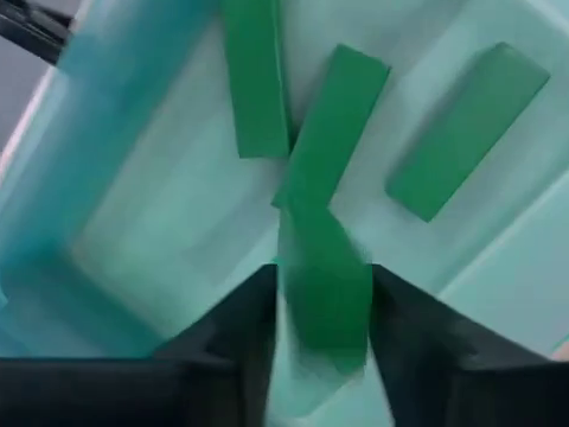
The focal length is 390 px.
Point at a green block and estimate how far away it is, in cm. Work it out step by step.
Location: (504, 81)
Edges: (442, 112), (488, 150)
Size in the image = sqrt((488 - 442)^2 + (150 - 112)^2) = 60 px
True size ≈ 2.4 cm
Depth = focal length * true size / size in the image = 390 * 2.4 / 60 = 15.6 cm
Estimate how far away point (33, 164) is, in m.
0.153
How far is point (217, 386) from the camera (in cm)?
4.5
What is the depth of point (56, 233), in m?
0.199
